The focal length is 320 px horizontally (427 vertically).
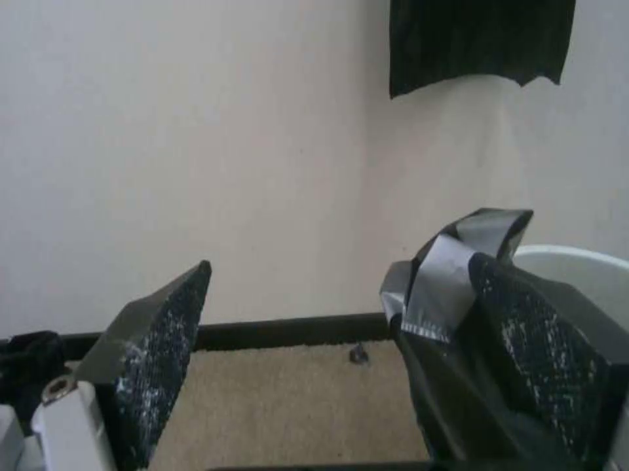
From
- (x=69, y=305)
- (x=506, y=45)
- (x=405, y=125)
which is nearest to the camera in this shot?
(x=506, y=45)

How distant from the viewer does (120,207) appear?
570 mm

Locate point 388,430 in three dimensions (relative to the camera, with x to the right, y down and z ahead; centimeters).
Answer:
(13.2, 25.2, 55.8)

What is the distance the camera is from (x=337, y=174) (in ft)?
1.86

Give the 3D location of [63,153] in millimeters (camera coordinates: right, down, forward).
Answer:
(-415, -106, 526)

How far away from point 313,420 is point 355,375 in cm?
11.2

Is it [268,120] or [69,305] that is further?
[69,305]

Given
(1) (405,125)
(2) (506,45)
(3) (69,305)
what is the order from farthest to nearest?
1. (3) (69,305)
2. (1) (405,125)
3. (2) (506,45)

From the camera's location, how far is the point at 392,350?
0.68 meters

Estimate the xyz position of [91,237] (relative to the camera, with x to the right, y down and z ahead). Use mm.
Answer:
(-414, -2, 593)

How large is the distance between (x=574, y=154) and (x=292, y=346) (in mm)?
603

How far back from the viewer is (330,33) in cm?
47.2

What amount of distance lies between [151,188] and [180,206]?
5.3 centimetres

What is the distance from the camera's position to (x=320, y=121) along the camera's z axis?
1.730 feet

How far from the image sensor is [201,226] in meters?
0.59

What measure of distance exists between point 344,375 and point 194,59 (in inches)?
19.77

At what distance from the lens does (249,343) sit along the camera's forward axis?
0.70 metres

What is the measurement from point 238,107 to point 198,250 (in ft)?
0.74

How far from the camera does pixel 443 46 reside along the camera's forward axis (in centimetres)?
44.1

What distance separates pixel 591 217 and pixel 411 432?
46.9cm

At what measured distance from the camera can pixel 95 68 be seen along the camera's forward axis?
0.48 metres

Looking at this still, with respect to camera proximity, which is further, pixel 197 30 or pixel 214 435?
pixel 214 435

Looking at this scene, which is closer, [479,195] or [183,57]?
[183,57]
